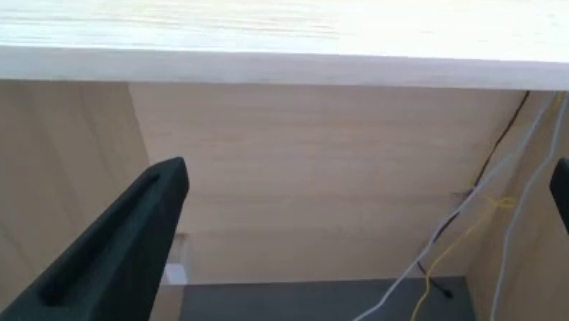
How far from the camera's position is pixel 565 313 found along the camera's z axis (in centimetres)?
77.5

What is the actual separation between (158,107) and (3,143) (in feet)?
1.216

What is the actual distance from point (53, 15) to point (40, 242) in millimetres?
384

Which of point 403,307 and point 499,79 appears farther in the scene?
point 403,307

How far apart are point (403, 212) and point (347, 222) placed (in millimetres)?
127

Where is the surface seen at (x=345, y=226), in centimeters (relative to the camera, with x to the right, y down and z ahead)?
(13.9, 15.2, 105.6)

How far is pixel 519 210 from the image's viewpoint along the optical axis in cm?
92.5

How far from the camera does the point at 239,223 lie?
103.9 centimetres

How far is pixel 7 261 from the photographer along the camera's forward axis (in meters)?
0.470

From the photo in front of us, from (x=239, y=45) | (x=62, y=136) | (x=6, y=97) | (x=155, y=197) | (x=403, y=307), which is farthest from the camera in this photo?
(x=403, y=307)

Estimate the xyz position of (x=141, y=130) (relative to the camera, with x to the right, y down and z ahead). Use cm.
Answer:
(-24.5, -4.9, 85.7)

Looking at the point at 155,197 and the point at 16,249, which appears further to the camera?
the point at 16,249

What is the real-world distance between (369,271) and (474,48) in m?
1.047

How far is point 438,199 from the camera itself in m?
1.001

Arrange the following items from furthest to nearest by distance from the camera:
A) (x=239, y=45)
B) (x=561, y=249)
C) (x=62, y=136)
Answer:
(x=561, y=249) > (x=62, y=136) > (x=239, y=45)

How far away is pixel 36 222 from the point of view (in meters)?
0.518

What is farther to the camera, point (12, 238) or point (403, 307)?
point (403, 307)

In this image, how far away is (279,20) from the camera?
0.206 meters

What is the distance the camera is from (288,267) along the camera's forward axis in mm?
1157

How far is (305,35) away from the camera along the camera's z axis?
0.646 feet

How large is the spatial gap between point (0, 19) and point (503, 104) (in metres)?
0.807

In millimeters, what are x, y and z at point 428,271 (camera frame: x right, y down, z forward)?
(375, 289, 1179)

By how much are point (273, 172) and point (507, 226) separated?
0.520 metres
